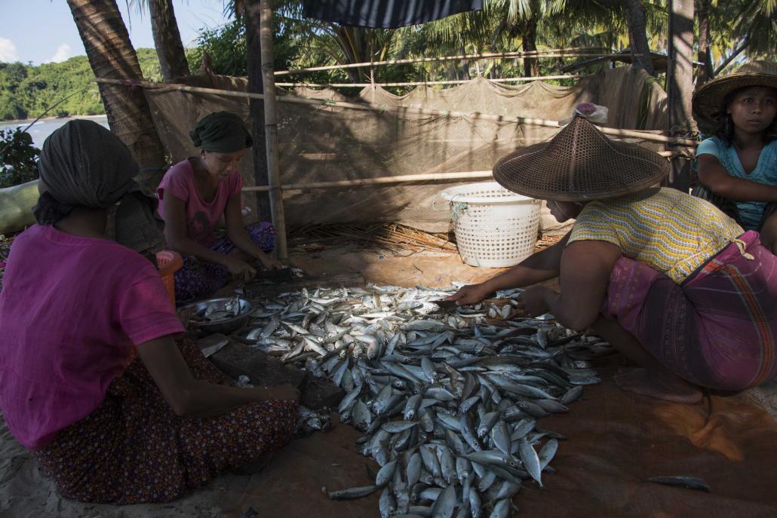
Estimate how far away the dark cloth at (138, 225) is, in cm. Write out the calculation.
Endpoints: (136, 186), (156, 265)
Actual size ≈ 29.3 cm
Size in pixels = √((156 − 136)² + (265 − 186)²) = 81 px
Focal length ≈ 550 px
Depth = focal length × actual size ÷ size in pixels = 550 × 29.3 ÷ 81 = 199.0 cm
